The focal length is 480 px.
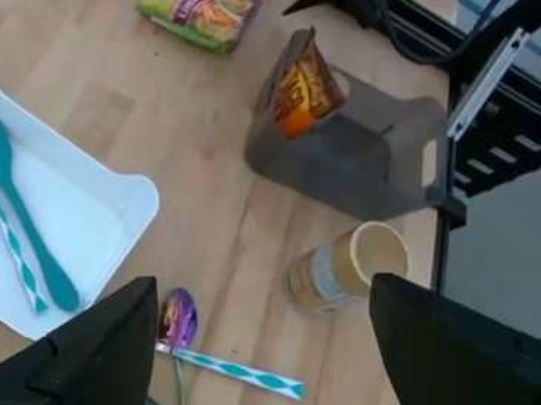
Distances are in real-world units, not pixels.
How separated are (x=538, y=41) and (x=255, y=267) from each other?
2.710 m

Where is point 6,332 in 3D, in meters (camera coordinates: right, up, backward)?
(-0.198, -0.097, -0.336)

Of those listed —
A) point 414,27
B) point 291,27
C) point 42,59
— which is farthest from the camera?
point 414,27

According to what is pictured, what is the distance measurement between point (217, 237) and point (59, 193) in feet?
0.482

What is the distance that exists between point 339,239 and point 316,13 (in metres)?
0.361

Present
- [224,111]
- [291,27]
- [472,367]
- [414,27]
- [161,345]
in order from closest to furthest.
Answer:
[472,367]
[161,345]
[224,111]
[291,27]
[414,27]

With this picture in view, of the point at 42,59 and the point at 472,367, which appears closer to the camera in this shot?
the point at 472,367

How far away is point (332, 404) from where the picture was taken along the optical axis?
44.1 cm

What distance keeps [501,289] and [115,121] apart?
172.8 cm

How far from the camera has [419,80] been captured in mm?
677

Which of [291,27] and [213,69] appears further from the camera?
[291,27]

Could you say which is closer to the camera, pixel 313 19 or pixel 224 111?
pixel 224 111

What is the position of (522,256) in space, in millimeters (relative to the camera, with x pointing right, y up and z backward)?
(955, -209, -1932)

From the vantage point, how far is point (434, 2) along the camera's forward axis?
0.738 metres

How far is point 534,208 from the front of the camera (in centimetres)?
208.0

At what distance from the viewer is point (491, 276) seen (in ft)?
5.948

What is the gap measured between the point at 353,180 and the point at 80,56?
289 millimetres

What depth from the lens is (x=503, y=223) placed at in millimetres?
1952

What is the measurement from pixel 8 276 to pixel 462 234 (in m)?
1.727

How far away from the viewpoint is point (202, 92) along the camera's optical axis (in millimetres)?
501

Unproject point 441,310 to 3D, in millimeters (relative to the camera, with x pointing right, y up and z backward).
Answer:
(30, -19, -87)

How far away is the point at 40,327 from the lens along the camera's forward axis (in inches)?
13.46

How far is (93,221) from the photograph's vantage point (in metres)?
0.393
